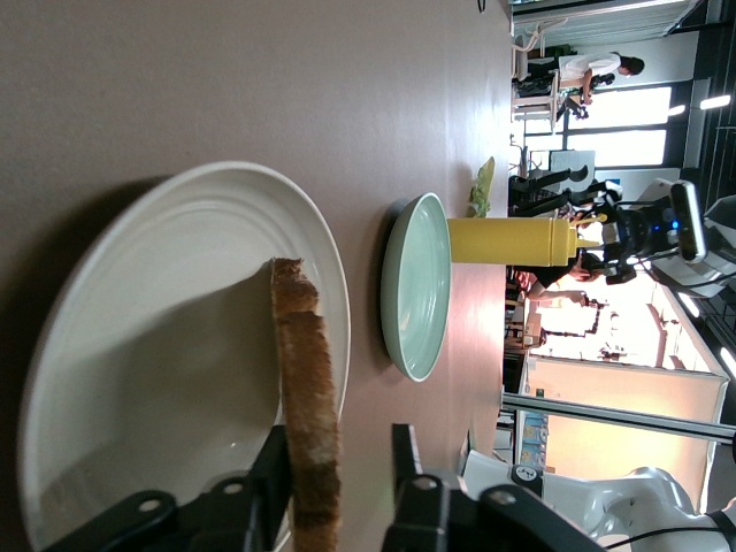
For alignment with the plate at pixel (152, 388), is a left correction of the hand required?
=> Yes
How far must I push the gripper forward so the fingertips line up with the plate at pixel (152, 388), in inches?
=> 0.6 in
